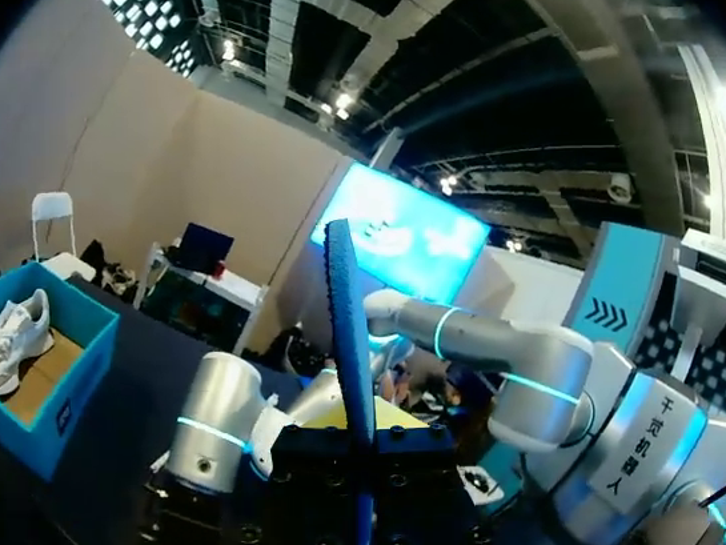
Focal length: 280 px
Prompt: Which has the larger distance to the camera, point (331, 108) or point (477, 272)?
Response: point (331, 108)

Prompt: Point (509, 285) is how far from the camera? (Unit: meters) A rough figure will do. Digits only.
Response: 2.7

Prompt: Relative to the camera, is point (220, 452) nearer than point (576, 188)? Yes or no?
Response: yes

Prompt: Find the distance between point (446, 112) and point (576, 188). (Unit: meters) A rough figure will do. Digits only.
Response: 3.2

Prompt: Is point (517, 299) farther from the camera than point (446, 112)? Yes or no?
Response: no

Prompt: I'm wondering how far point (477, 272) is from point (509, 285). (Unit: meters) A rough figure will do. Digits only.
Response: 0.6

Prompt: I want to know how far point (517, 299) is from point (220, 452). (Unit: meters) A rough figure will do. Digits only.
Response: 3.1

